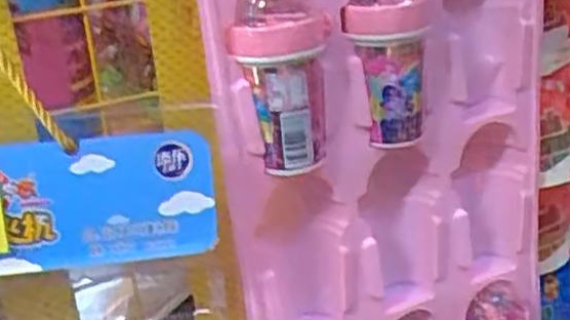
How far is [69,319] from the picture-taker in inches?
19.72

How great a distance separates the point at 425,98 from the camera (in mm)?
467

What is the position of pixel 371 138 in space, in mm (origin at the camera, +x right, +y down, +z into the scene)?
(54, -13, 482)

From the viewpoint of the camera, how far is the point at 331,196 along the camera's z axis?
0.489 m

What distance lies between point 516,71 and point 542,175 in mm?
83

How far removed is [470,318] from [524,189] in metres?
0.104

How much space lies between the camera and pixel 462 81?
0.500m

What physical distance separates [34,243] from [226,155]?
4.71 inches

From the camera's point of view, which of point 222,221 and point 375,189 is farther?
point 375,189

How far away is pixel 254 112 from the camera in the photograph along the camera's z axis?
1.467ft

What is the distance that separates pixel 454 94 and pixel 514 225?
0.372 feet

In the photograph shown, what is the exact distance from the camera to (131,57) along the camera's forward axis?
52.4cm

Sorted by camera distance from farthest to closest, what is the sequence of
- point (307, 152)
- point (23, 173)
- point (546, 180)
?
point (546, 180), point (307, 152), point (23, 173)

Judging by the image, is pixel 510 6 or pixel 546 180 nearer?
pixel 510 6

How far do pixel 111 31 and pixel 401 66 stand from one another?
0.671ft

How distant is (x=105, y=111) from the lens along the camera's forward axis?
1.512ft

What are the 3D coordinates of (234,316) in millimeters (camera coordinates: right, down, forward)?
(-31, 96, 481)

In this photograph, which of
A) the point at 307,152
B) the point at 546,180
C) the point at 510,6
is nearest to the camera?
the point at 307,152

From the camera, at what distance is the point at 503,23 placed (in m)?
0.506

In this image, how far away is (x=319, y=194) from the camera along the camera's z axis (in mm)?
491

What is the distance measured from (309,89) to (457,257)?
6.80 inches

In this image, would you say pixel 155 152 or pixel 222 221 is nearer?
pixel 155 152

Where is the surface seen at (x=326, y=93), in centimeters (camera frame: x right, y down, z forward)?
(2.5, -4.0, 46.7)
